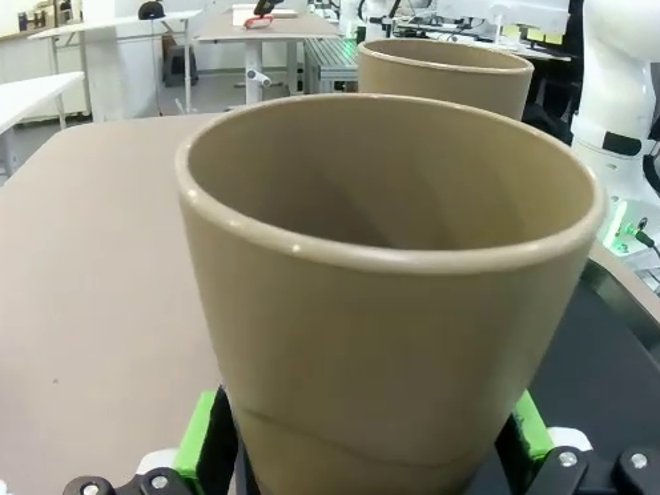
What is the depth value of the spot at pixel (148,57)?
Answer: about 366.2 cm
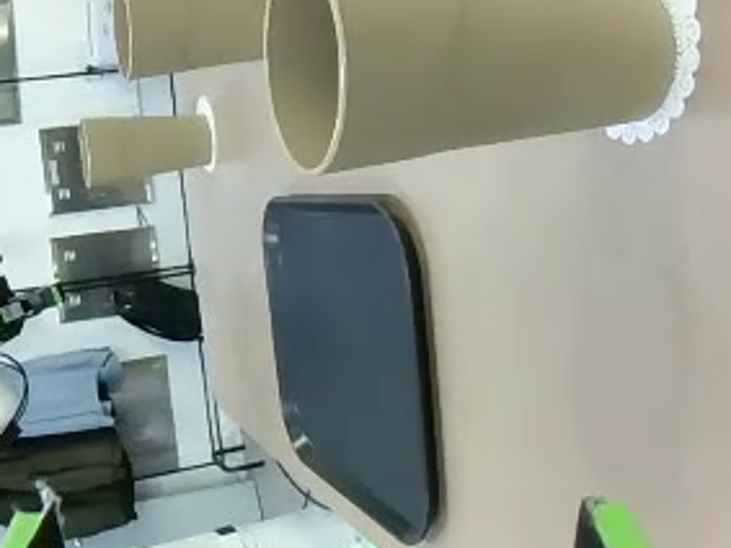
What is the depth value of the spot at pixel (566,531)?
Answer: about 51.1 cm
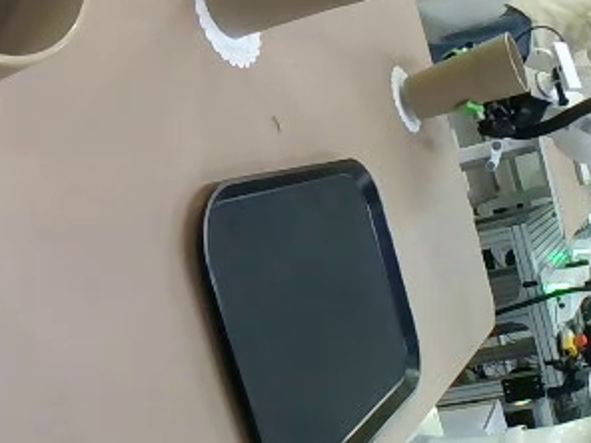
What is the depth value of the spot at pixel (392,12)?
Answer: about 103.9 cm
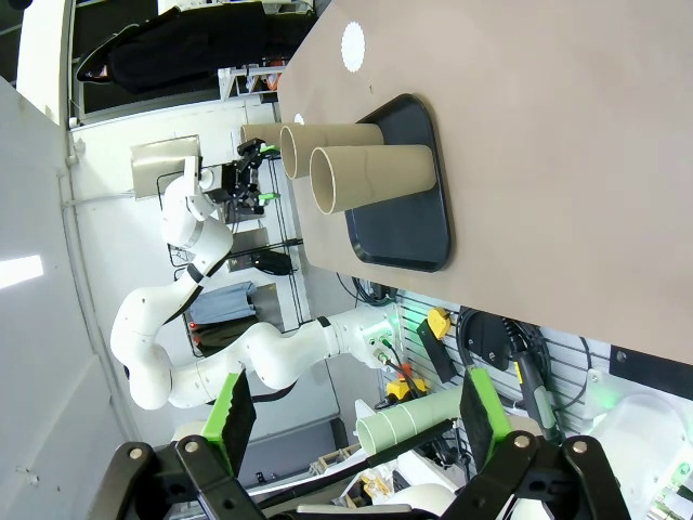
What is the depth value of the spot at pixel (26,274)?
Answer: about 229.5 cm
